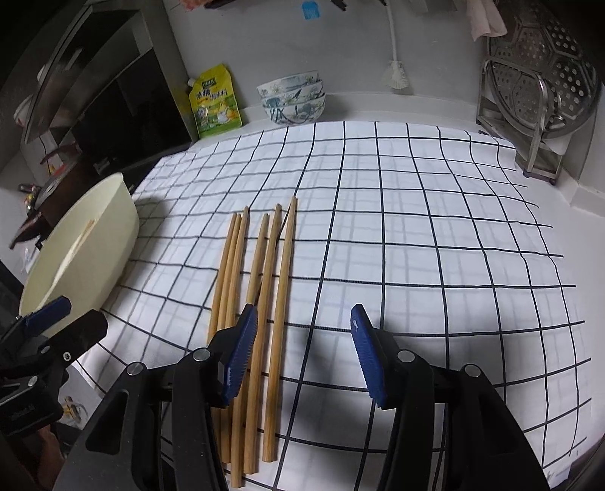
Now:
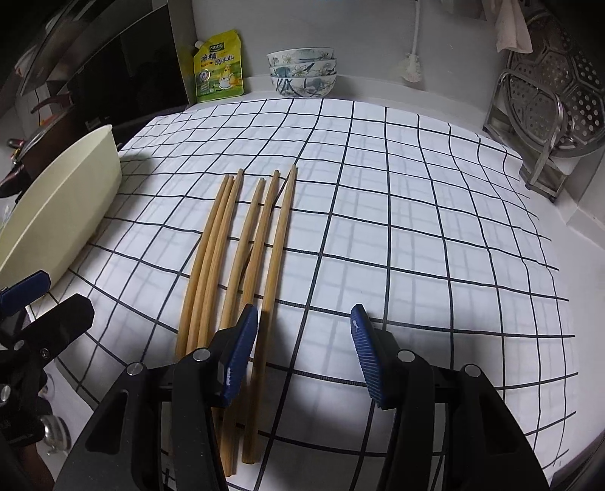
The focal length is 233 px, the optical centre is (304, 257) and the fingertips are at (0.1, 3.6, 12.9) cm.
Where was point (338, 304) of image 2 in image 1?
[340, 321]
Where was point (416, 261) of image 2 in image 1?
[411, 274]
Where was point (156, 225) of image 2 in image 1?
[177, 265]
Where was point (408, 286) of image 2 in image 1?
[403, 298]
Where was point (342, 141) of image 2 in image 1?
[336, 164]
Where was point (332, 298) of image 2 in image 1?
[333, 317]
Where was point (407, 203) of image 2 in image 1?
[400, 218]
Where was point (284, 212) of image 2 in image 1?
[288, 244]
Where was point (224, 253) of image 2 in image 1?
[239, 286]
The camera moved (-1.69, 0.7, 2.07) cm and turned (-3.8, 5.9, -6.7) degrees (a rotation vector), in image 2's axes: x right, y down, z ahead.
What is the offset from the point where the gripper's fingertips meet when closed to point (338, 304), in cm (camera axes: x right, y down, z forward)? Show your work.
Same point in image 1: (340, 321)
Lens distortion: small
With the camera's turn undone = (340, 321) rotated by (3.8, -5.9, 6.7) degrees = (309, 306)
Disparity in x = 309 - 338 = -29 px
Pixels from centre = 309 - 304 = 5 px
Depth = (focal length · move right - pixels from centre · move ahead) / disparity = (233 · (-1.69) - 5 · 2.07) / (-29) = (-393.77 - 10.35) / (-29) = -404.12 / (-29) = 13.9 cm
Right of the camera = (x - centre x) · depth / focal length = (338 - 304) · 13.9 / 233 = 2.0 cm
Down from the camera = (y - centre y) · depth / focal length = (304 - 257) · 13.9 / 233 = 2.8 cm
Offset = (right, down, depth) - fingertips = (2.0, 2.8, 13.9) - (0.1, 3.6, 12.9) = (1.9, -0.8, 1.0) cm
If I closed now, would that point be between the fingertips? maybe
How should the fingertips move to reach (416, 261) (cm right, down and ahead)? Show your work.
Same point in image 1: (411, 274)
Lens distortion: small
With the camera's turn undone = (411, 274) rotated by (3.8, -5.9, 6.7) degrees = (381, 269)
Disparity in x = 381 - 416 = -35 px
Pixels from centre = 381 - 304 = 77 px
Depth = (focal length · move right - pixels from centre · move ahead) / disparity = (233 · (-1.69) - 77 · 2.07) / (-35) = (-393.77 - 159.39) / (-35) = -553.16 / (-35) = 15.8 cm
Right of the camera ≈ 8.3 cm
Down from the camera ≈ 0.3 cm
Offset = (right, down, depth) - fingertips = (8.3, 0.3, 15.8) - (0.1, 3.6, 12.9) = (8.2, -3.3, 2.9) cm
If I closed now, would that point be between the fingertips? no
